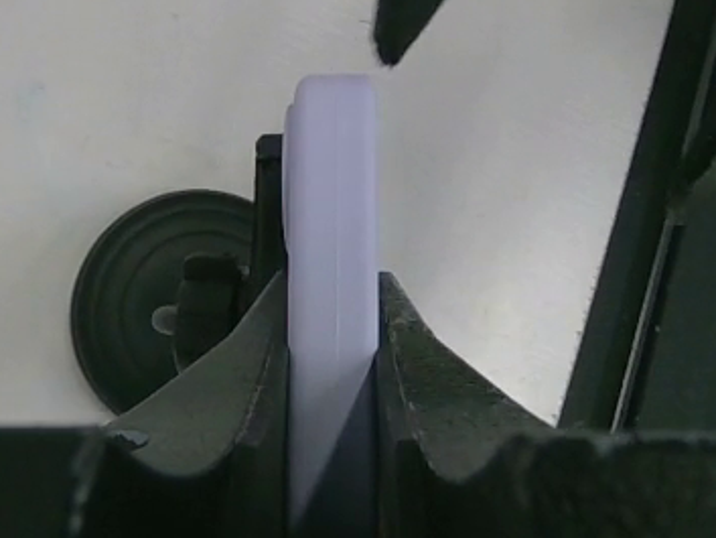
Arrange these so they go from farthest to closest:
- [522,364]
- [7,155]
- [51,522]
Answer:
[522,364], [7,155], [51,522]

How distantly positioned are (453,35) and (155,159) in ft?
0.587

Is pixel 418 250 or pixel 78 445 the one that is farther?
pixel 418 250

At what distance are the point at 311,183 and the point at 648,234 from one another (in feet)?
1.200

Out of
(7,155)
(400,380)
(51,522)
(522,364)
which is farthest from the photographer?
(522,364)

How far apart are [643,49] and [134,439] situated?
1.502 feet

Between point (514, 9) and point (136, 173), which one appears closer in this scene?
point (136, 173)

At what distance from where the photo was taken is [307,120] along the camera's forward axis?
0.385 ft

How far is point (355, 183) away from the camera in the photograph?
4.53 inches

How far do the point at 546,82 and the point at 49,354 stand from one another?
0.297 m

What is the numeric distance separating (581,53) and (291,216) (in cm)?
38.4

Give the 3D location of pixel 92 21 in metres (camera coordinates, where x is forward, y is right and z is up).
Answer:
(0.393, -0.136, 0.126)

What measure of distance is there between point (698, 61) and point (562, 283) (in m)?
0.172

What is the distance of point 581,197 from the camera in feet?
1.427

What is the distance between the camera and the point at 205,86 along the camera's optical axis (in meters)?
0.400

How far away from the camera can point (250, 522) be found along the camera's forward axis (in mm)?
67

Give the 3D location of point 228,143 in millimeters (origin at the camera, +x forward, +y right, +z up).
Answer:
(397, -65, 64)

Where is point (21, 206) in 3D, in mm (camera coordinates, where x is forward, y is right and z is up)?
(368, -158, 30)

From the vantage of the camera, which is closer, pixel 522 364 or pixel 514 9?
pixel 522 364

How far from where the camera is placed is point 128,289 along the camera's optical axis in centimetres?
36.4

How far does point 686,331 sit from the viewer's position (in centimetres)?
42.8

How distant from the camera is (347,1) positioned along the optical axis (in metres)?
0.428

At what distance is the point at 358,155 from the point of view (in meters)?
0.116
